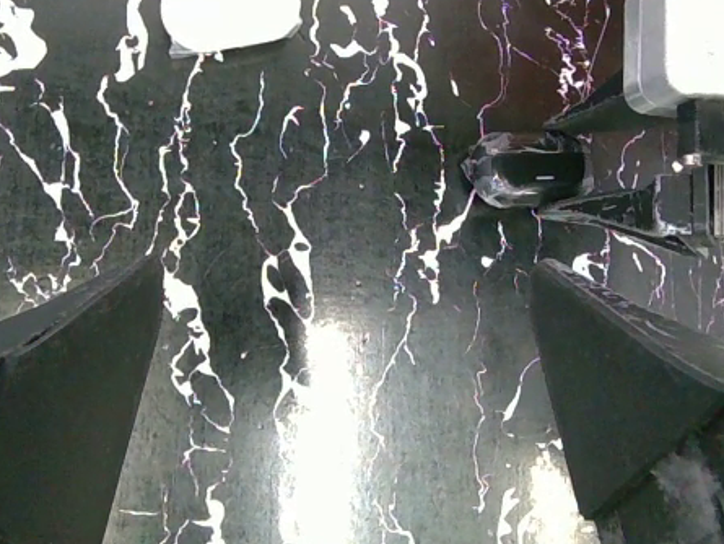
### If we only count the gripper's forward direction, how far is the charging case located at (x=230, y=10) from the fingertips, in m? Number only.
0.180

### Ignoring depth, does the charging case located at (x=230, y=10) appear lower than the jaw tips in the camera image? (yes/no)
No

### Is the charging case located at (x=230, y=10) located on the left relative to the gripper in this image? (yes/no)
Yes

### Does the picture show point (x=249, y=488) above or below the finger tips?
Below

